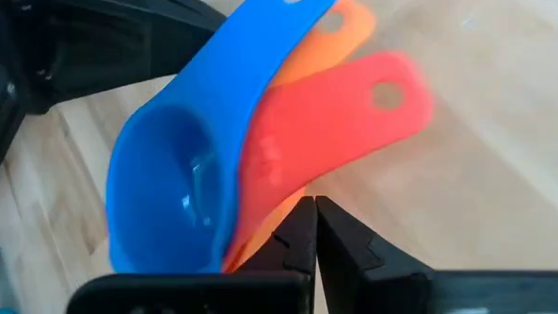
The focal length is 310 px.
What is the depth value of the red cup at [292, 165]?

9.5 cm

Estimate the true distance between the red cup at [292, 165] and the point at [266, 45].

4.0 cm

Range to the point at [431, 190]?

12.6 cm

